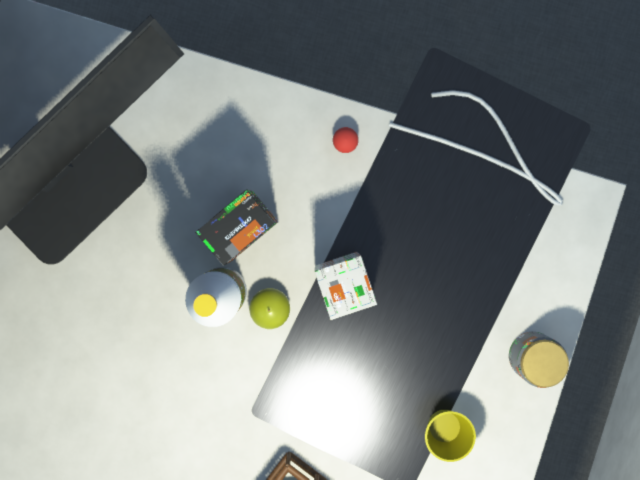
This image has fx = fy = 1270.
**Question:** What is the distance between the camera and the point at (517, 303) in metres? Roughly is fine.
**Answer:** Close to 2.0 m.

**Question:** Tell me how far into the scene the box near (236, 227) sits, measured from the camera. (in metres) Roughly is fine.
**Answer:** Approximately 1.8 m.

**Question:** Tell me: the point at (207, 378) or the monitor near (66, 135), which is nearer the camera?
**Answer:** Should be the monitor near (66, 135).

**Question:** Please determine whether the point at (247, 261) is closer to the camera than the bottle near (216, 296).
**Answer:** no

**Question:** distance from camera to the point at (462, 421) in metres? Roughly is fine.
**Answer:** About 1.9 m from the camera.

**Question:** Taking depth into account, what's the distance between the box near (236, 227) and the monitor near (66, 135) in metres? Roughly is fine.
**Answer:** Roughly 0.3 m.

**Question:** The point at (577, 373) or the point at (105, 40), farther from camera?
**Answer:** The point at (577, 373), I'd say.

